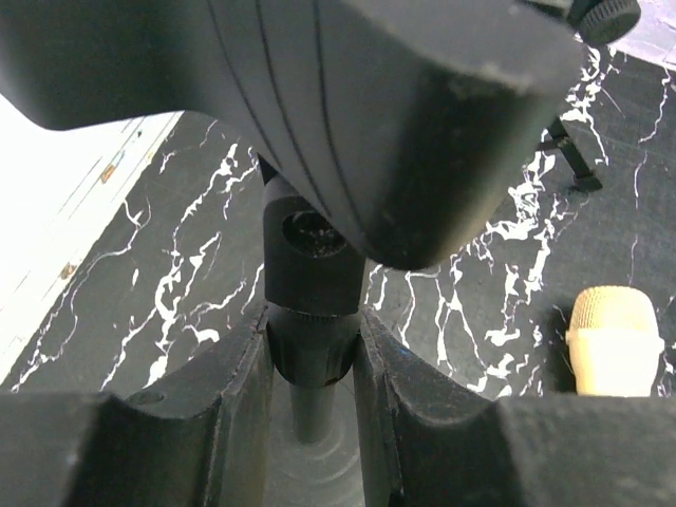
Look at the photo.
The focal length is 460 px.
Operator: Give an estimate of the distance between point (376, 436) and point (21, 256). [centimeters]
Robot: 29.6
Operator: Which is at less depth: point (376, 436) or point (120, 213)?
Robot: point (376, 436)
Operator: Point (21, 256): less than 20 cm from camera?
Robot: no
